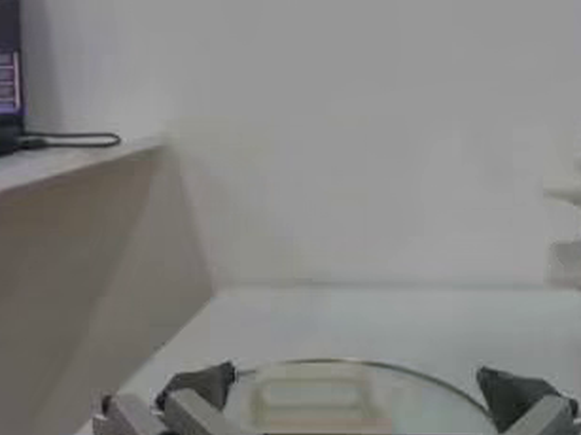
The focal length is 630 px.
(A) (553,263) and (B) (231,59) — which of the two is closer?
(A) (553,263)

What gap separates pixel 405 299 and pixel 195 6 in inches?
17.85

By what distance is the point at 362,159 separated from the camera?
0.77m

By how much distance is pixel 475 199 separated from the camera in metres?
0.74

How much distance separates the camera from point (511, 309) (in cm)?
65.9

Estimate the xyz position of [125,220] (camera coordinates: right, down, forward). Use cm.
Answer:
(-22.6, 0.4, 88.2)

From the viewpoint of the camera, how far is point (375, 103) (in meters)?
0.76

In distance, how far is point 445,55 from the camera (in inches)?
28.61

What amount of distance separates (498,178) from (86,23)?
578mm

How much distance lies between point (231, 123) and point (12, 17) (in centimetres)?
32.8

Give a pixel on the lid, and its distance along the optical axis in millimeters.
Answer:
[351, 369], 532 millimeters

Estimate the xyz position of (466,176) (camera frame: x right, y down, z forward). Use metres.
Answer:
(0.212, -0.049, 0.739)

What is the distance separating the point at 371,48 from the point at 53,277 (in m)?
0.55

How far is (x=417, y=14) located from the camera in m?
0.73

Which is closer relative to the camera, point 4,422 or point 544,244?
point 544,244

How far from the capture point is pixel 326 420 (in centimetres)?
43.3

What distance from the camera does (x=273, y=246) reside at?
824 millimetres

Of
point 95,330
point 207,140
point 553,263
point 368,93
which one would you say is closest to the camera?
point 553,263
